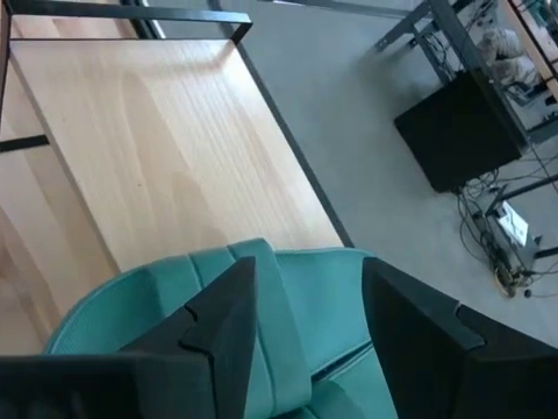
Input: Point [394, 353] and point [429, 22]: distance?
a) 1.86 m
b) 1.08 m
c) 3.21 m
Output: c
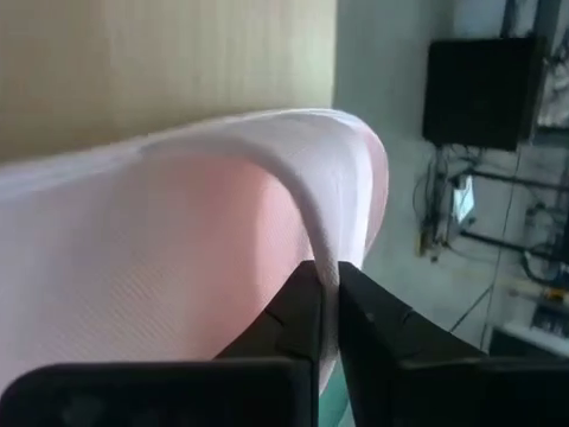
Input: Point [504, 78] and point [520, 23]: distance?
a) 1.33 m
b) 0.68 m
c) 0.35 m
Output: b
